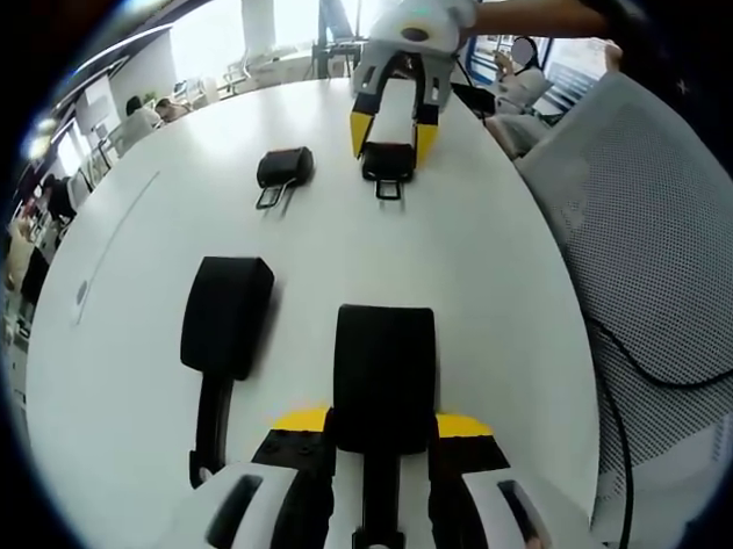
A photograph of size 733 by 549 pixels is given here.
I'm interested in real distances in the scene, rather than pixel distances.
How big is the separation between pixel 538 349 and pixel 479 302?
5.8 cm

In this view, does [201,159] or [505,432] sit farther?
[201,159]

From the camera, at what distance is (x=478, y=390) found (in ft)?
0.414

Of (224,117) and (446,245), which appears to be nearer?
(446,245)

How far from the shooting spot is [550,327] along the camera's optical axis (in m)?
0.146

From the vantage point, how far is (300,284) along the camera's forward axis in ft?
0.541

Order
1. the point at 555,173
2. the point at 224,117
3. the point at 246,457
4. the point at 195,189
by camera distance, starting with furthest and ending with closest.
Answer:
the point at 224,117 → the point at 195,189 → the point at 555,173 → the point at 246,457

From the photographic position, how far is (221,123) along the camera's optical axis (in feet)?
1.198

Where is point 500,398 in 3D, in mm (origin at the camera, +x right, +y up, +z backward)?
(83, -76, -122)

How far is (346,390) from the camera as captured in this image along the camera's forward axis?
98 mm

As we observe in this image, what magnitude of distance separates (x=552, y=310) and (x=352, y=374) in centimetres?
16.4

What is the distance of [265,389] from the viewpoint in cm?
12.7

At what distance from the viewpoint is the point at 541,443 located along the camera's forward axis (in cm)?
10.2

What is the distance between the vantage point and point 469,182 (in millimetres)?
231

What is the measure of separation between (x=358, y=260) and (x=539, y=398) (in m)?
0.163

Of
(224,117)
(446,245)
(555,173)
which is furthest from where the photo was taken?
(224,117)

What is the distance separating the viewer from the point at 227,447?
104 millimetres

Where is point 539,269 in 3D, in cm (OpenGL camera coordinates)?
(14.8, 0.7, -17.4)

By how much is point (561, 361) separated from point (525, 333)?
0.134 ft

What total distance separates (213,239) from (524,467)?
0.299 metres

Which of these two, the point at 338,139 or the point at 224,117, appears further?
the point at 224,117

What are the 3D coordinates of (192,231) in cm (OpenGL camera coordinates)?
(-17.3, 4.6, -19.8)

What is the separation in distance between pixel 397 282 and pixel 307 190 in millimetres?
126
